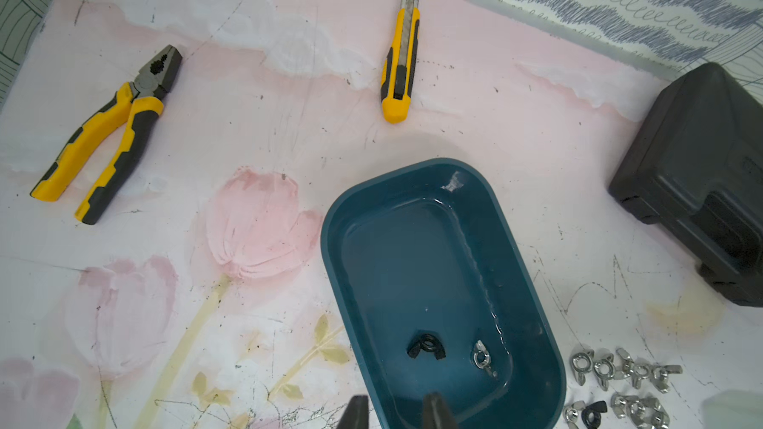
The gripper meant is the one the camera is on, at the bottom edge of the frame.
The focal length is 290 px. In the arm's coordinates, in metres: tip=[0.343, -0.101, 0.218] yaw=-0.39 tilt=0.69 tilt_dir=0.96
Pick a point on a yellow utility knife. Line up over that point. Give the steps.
Yellow utility knife: pixel (400, 66)
Where the gripper would land: (361, 345)
Gap right in the picture: about 0.035 m
Gap up in the picture: about 0.285 m
Picture right, in the arm's axes = (cos(yaw), sin(yaw)) = (cos(-0.39), sin(-0.39)) = (0.925, -0.380)
Picture up, in the arm's axes = (-sin(yaw), cos(yaw)) = (0.380, 0.925)
Move = gap right * picture right + gap up * picture up = 0.035 * (0.925, -0.380) + 0.285 * (0.380, 0.925) = (0.141, 0.250) m
New position = tip + move = (0.343, -0.101) + (0.141, 0.250) = (0.484, 0.149) m
Length of the move = sqrt(0.141^2 + 0.250^2) = 0.287 m
Lined up before the move (within 0.02 m)? 0.287 >= 0.02, so no
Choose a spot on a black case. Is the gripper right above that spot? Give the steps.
Black case: pixel (712, 176)
Where the gripper would land: (361, 345)
Gap right in the picture: about 0.380 m
Gap up in the picture: about 0.169 m
Picture right, in the arm's axes = (cos(yaw), sin(yaw)) = (cos(-0.39), sin(-0.39)) = (0.925, -0.380)
Picture up, in the arm's axes = (-sin(yaw), cos(yaw)) = (0.380, 0.925)
Move = gap right * picture right + gap up * picture up = 0.380 * (0.925, -0.380) + 0.169 * (0.380, 0.925) = (0.416, 0.012) m
New position = tip + move = (0.343, -0.101) + (0.416, 0.012) = (0.759, -0.089) m
Length of the move = sqrt(0.416^2 + 0.012^2) = 0.416 m
Lined up (within 0.02 m)? 0.416 >= 0.02, so no
